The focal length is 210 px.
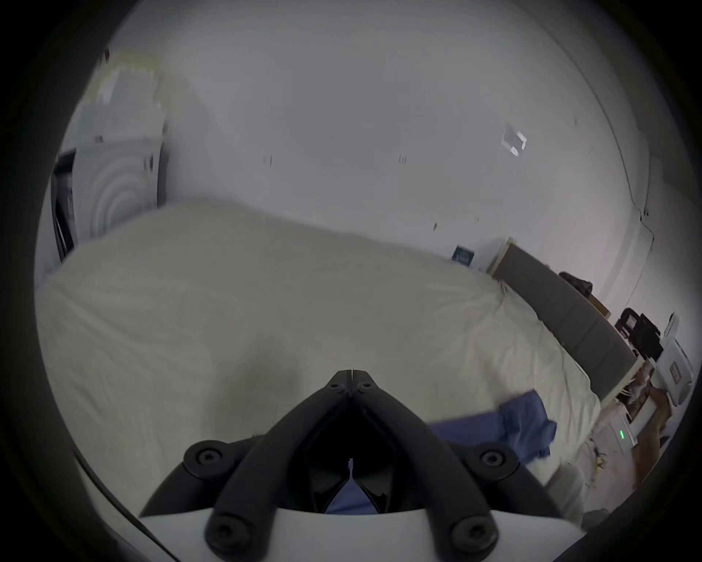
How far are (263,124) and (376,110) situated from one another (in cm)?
54.0

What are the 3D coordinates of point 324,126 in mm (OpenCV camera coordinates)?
(-125, -727, 790)

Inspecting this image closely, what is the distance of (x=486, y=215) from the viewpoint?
1120 mm

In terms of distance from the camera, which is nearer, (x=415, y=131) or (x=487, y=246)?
(x=415, y=131)

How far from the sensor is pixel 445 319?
0.582m

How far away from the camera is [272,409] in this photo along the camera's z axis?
9.33 inches

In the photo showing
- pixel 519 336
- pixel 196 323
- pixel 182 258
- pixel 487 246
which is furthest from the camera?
pixel 487 246

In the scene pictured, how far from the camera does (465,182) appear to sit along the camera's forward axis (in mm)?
995

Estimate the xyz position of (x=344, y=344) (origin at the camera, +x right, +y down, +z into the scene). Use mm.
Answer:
(-14, 120, 388)

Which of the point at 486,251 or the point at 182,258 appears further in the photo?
the point at 486,251

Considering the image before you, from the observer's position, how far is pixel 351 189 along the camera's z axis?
3.193 ft

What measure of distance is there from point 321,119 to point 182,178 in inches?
31.82

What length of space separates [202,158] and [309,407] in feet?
4.044

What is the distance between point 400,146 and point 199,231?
95.6 cm

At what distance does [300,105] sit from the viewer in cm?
71.7

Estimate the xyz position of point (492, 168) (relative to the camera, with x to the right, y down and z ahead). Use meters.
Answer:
(0.857, -0.692, 0.949)

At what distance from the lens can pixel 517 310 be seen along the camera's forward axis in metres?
0.848

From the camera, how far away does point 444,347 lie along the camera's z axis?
47.2cm

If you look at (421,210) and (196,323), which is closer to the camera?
(196,323)

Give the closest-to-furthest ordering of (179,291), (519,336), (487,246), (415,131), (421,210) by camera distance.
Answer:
1. (179,291)
2. (519,336)
3. (415,131)
4. (421,210)
5. (487,246)

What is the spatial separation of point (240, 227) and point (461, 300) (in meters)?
0.877

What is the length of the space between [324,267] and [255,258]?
205 mm

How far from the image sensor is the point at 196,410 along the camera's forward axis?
18.7 centimetres
